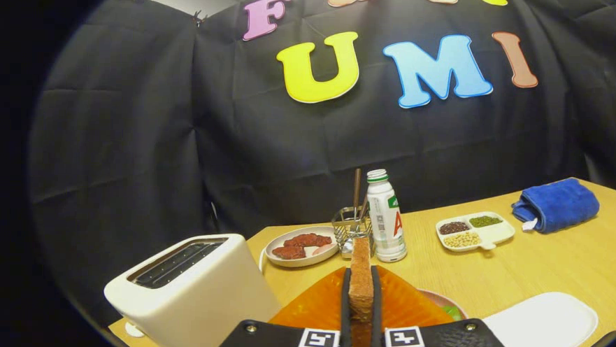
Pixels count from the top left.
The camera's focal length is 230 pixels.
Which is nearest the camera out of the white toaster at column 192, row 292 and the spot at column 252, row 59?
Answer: Going with the white toaster at column 192, row 292.
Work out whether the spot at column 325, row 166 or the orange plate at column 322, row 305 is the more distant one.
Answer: The spot at column 325, row 166, by depth.
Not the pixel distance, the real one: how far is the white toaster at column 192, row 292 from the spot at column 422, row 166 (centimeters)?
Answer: I get 72.8 cm.
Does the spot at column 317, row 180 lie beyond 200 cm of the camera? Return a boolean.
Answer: False
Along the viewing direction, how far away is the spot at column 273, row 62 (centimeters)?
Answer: Looks like 81.6 cm.
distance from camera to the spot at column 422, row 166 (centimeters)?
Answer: It's about 68.4 cm away.
